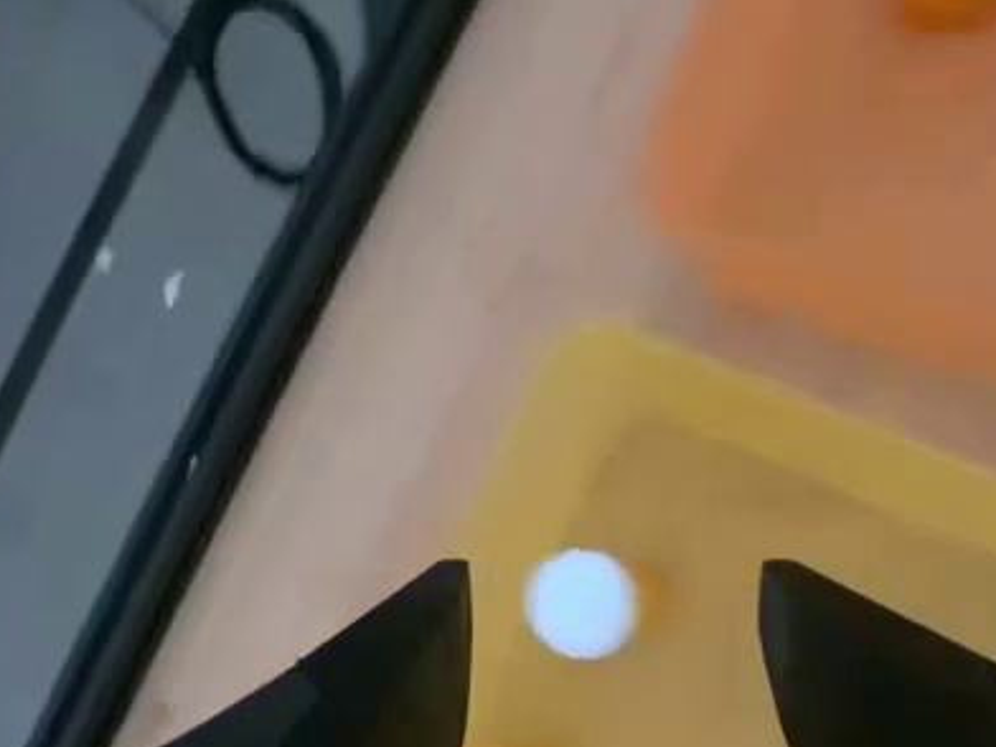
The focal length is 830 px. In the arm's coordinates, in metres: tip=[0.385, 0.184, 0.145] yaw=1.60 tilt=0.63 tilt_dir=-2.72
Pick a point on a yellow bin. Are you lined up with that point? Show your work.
Yellow bin: pixel (946, 578)
Going straight down, the gripper lands at: (715, 627)
Offset right in the picture ≈ 0.065 m
Offset up in the picture ≈ 0.013 m
Picture right, in the arm's axes = (cos(yaw), sin(yaw)) = (cos(1.60), sin(1.60)) = (-0.029, 1.000)
Picture up, in the arm's axes = (-sin(yaw), cos(yaw)) = (-1.000, -0.029)
Move = offset right × picture right + offset up × picture up = 0.065 × (-0.029, 1.000) + 0.013 × (-1.000, -0.029) = (-0.015, 0.065) m
Target = tip + move = (0.385, 0.184) + (-0.015, 0.065) = (0.370, 0.249) m
Distance to move = √((-0.015)² + 0.065²) = 0.067 m
Lined up (within 0.02 m)? 0.067 ≥ 0.02, so no
